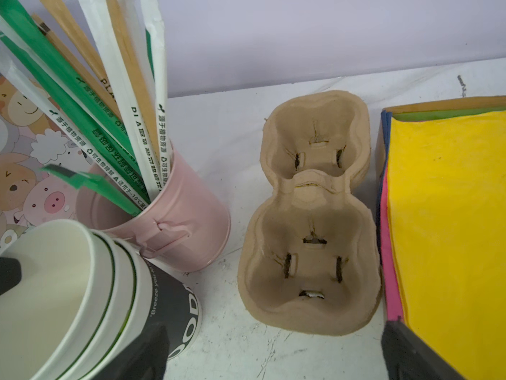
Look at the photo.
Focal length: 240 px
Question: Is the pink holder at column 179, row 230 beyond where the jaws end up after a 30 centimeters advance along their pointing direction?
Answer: No

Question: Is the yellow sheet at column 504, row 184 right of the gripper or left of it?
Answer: Right

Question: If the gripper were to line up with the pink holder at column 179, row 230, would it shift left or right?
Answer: Left

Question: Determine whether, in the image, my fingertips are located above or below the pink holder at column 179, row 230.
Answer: Below

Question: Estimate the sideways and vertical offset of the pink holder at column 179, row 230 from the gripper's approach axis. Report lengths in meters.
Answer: 0.081 meters to the left; 0.029 meters down

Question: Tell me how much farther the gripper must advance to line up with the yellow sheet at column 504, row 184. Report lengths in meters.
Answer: 0.110 meters

